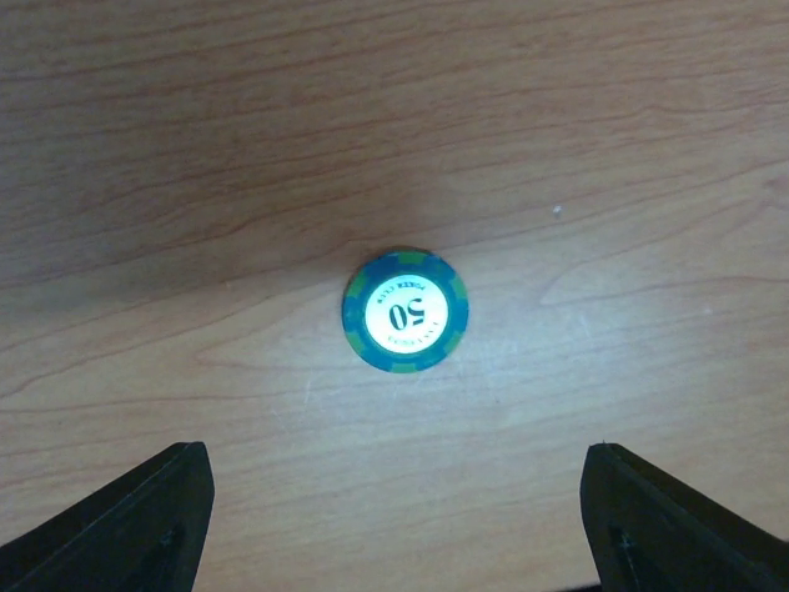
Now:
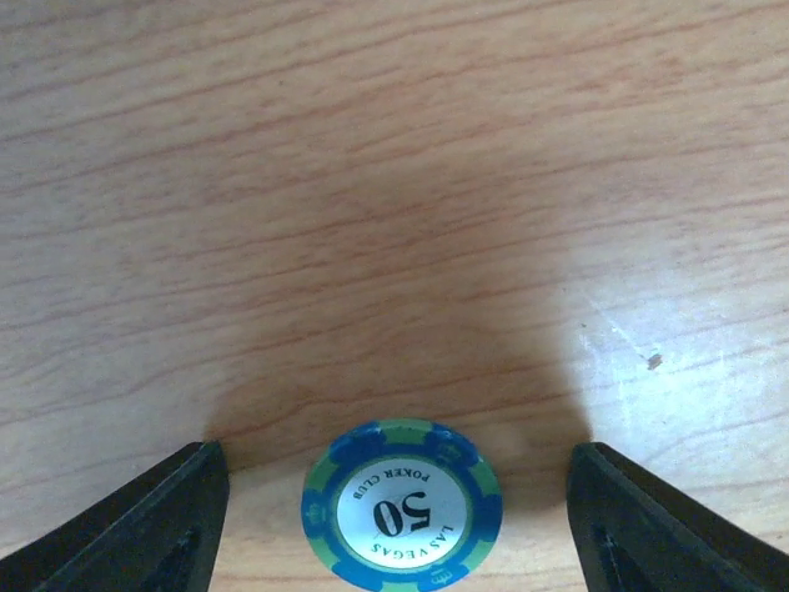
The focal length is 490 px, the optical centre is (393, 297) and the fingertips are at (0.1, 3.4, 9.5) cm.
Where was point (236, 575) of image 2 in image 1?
[295, 366]
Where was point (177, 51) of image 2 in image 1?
[282, 8]
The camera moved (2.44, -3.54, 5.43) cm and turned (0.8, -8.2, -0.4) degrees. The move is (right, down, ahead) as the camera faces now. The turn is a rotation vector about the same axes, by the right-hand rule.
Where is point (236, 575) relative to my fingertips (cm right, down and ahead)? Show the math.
Match in image 1: (295, 366)
Lens distortion: small
With the camera's turn undone = (295, 366) rotated by (-0.8, 8.2, 0.4) degrees = (366, 371)
Parallax in y = 371 - 575 = -204 px
Pixels from centre = 371 - 297 = 74 px
Depth = (focal length * move down - pixels from centre * move ahead) / parallax = (490 * (-3.54) - 74 * 5.43) / (-204) = (-1734.6 - 401.82) / (-204) = -2136.42 / (-204) = 10.5 cm
Right of the camera = (x - centre x) * depth / focal length = (236 - 393) * 10.5 / 490 = -3.4 cm
Down from the camera = (y - centre y) * depth / focal length = (575 - 297) * 10.5 / 490 = 6.0 cm
From the fingertips = (right, down, depth) - fingertips = (-3.4, 6.0, 10.5) - (0.1, 3.4, 9.5) = (-3.5, 2.6, 1.0) cm
Between the fingers? no
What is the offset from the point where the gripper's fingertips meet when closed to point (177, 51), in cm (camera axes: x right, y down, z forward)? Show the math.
Match in image 1: (282, 8)
Lens distortion: small
With the camera's turn undone = (282, 8) rotated by (-0.8, 8.2, 0.4) degrees = (356, 23)
Parallax in x = 356 - 177 = 179 px
Pixels from centre = 356 - 393 = -37 px
Depth = (focal length * move right - pixels from centre * move ahead) / parallax = (490 * 2.44 - (-37) * 5.43) / 179 = (1195.6 - (-200.91)) / 179 = 1396.51 / 179 = 7.8 cm
Right of the camera = (x - centre x) * depth / focal length = (177 - 393) * 7.8 / 490 = -3.4 cm
Down from the camera = (y - centre y) * depth / focal length = (51 - 297) * 7.8 / 490 = -3.9 cm
From the fingertips = (right, down, depth) - fingertips = (-3.4, -3.9, 7.8) - (0.1, 3.4, 9.5) = (-3.5, -7.3, -1.7) cm
Between the fingers? no
